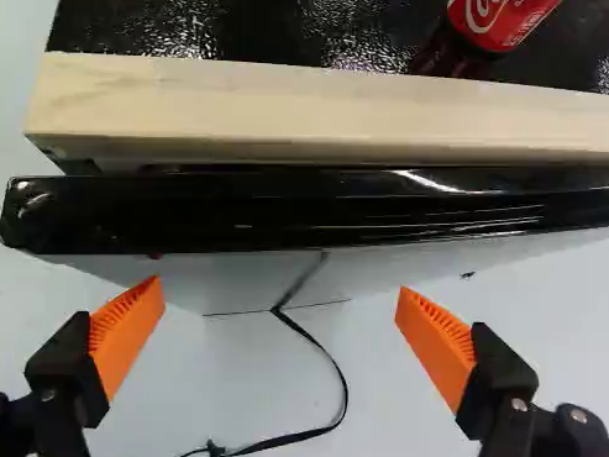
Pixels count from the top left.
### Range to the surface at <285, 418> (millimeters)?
Approximately 827 millimeters

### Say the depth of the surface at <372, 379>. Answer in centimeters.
Approximately 91.9 centimeters

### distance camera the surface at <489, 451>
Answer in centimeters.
Approximately 9.3 centimeters

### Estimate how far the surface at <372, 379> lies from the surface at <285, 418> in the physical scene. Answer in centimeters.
Approximately 28.4 centimeters

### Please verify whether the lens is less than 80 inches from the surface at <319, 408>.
Yes

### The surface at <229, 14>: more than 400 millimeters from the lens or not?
No

